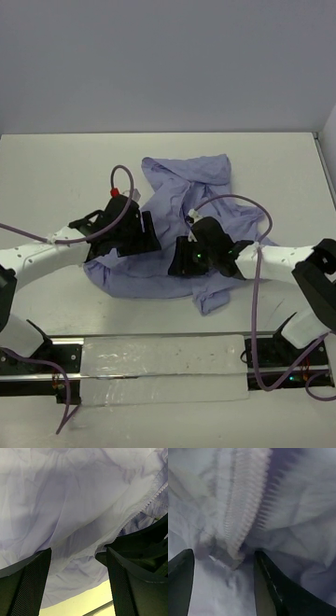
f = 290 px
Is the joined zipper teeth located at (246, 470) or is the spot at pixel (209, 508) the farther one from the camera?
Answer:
spot at pixel (209, 508)
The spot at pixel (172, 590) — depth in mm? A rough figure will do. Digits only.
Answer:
100
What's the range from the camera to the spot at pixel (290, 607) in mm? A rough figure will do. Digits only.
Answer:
79
